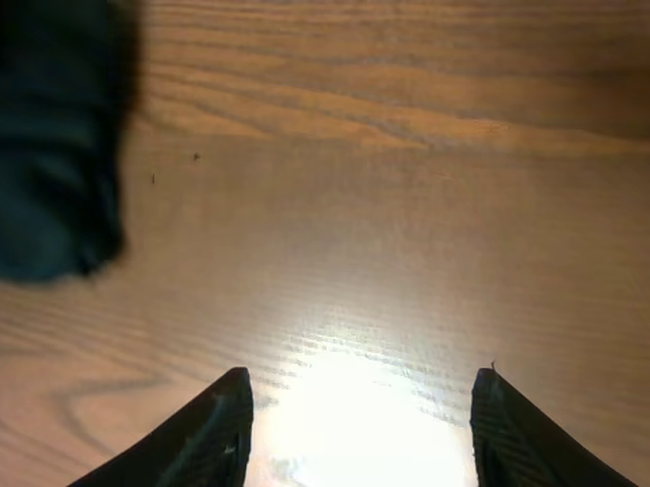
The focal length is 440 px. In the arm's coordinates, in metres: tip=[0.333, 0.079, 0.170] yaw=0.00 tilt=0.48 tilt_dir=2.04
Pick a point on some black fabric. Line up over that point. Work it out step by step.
Black fabric: at (29, 60)
Going straight down, the gripper lands at: (431, 298)
Gap right in the image: about -0.301 m
Gap up in the image: about 0.170 m
Image right, in the arm's axes = (cos(yaw), sin(yaw)) = (cos(0.00), sin(0.00)) = (1.000, 0.000)
Image up, in the arm's axes = (-sin(yaw), cos(yaw)) = (0.000, 1.000)
Move = gap right * image right + gap up * image up = -0.301 * (1.000, 0.000) + 0.170 * (0.000, 1.000) = (-0.301, 0.170) m
New position = tip + move = (0.333, 0.079) + (-0.301, 0.170) = (0.032, 0.249) m
Length of the move = sqrt((-0.301)^2 + 0.170^2) = 0.346 m
Lined up to begin with (within 0.02 m)? 0.346 >= 0.02, so no
